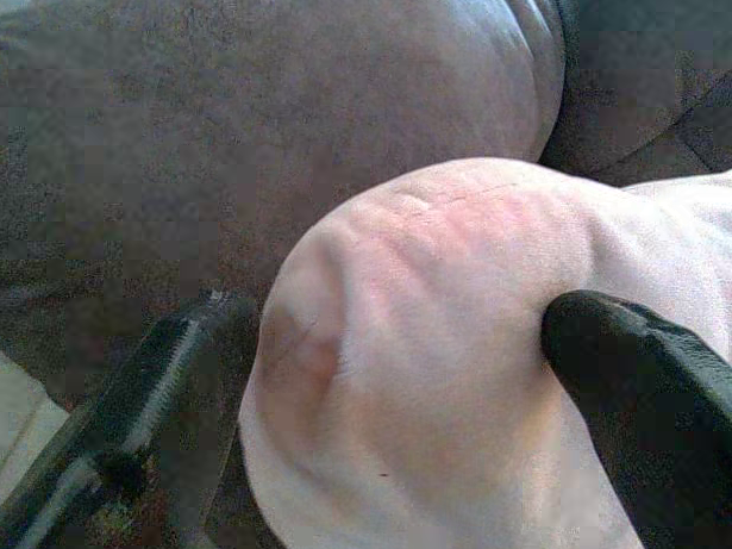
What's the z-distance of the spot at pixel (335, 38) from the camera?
23.7 centimetres

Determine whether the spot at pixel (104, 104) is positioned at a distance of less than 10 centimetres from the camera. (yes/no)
No

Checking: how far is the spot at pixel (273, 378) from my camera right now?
10.6 centimetres

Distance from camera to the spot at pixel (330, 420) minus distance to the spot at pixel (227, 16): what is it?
-11.6 centimetres

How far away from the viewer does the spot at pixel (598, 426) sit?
8.3 centimetres

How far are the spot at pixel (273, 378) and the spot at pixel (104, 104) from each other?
13.1 centimetres

